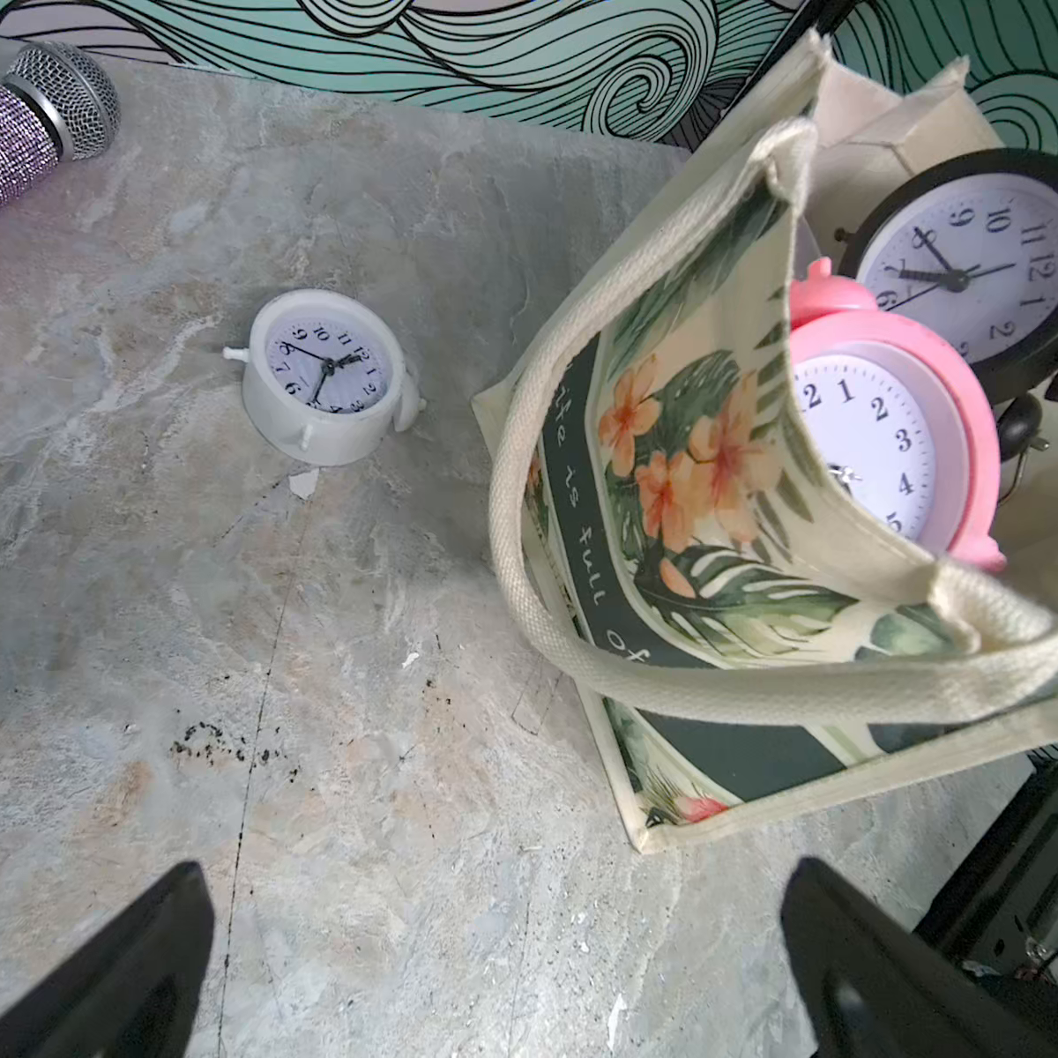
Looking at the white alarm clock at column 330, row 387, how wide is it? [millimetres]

roughly 93 mm

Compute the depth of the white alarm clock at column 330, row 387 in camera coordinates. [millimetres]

roughly 331 mm

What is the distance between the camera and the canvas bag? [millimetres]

roughly 183 mm

